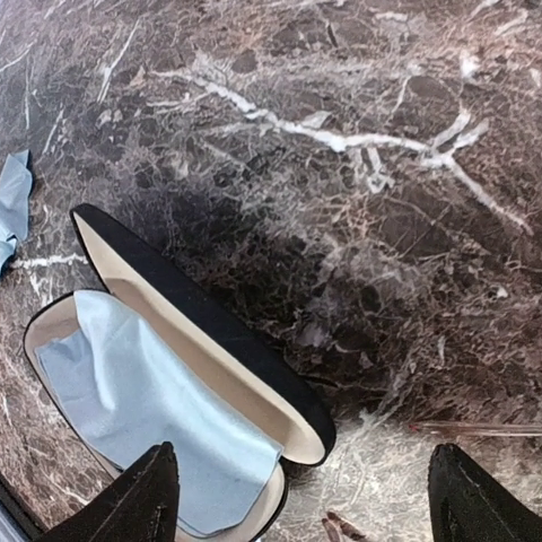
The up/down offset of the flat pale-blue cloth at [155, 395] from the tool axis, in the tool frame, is 3.5 cm down.
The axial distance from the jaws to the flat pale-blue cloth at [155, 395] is 6.1 cm.
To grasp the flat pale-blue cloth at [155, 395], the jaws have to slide left.
